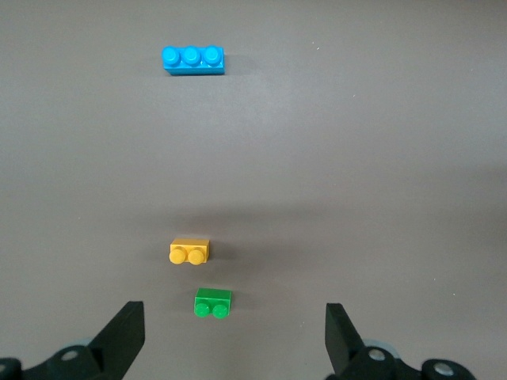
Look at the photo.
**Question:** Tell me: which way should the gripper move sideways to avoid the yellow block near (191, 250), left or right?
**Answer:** right

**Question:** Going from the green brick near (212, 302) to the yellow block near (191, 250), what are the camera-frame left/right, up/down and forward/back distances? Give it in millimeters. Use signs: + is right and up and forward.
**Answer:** (-35, 94, -12)

